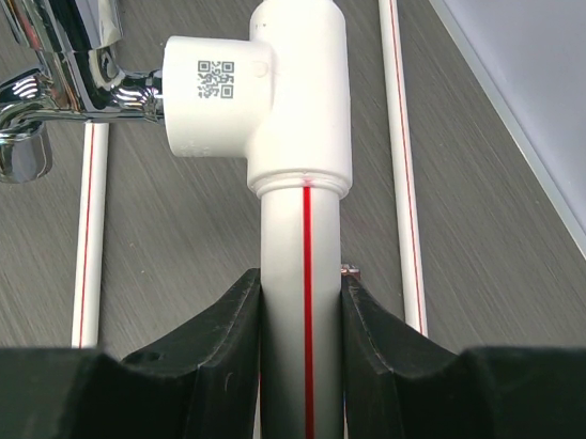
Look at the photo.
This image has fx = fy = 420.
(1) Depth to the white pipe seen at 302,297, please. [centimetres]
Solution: about 11.8 centimetres
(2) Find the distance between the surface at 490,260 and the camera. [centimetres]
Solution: about 54.6 centimetres
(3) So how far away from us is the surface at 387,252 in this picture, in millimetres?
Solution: about 531 millimetres
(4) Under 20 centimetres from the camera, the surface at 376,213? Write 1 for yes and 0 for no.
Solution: 0
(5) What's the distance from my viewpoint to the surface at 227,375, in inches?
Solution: about 2.9 inches
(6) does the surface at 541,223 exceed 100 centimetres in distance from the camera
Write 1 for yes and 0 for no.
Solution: 0
